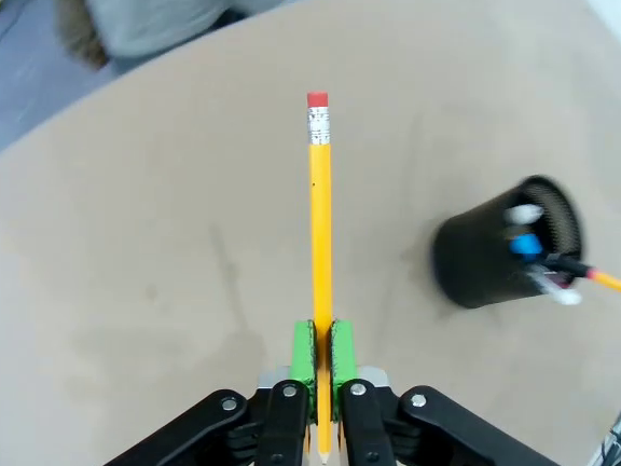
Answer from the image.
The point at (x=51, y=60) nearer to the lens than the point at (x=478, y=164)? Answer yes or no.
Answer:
no
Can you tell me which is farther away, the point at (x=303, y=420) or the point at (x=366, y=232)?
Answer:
point at (x=366, y=232)
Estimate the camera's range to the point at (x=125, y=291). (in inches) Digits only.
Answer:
10
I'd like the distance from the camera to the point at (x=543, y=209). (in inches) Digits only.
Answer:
10
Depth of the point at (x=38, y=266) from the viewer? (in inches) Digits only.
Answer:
9
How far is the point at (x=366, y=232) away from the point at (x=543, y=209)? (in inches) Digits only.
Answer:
5
